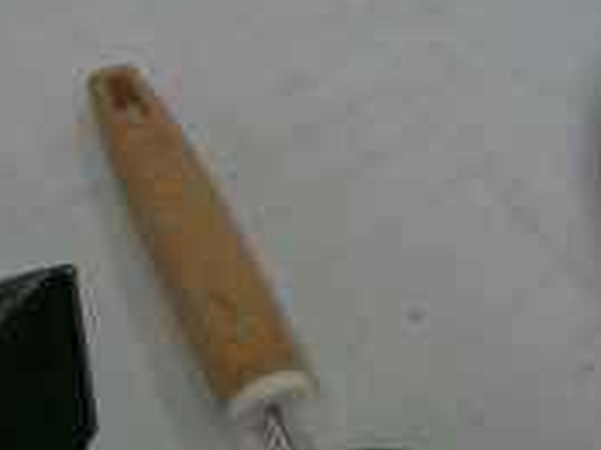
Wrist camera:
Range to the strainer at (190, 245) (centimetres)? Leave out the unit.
18.7
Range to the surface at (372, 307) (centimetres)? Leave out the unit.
19.3
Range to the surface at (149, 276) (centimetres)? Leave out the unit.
20.4
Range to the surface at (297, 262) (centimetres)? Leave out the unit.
20.3
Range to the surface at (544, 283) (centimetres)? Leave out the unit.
19.2
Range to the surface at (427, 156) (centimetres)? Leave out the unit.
21.9
